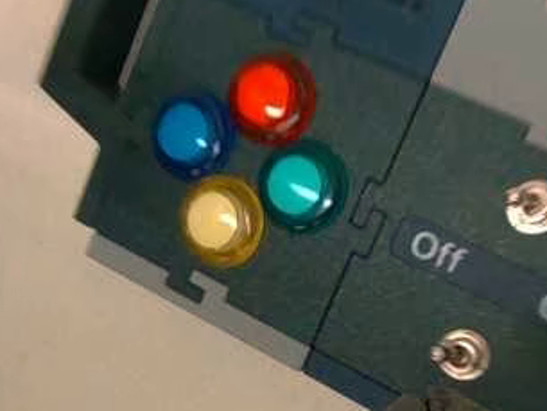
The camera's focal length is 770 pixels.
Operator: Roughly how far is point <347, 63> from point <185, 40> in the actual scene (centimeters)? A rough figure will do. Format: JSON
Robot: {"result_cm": 6}
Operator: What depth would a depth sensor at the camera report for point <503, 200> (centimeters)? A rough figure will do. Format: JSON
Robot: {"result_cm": 24}
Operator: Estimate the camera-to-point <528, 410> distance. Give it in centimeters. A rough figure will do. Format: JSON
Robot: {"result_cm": 24}
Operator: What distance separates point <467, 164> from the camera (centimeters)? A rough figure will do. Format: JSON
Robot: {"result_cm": 25}
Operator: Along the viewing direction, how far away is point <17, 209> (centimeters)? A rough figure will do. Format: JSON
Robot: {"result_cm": 43}
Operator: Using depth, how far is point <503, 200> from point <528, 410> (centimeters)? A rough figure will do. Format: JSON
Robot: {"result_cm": 7}
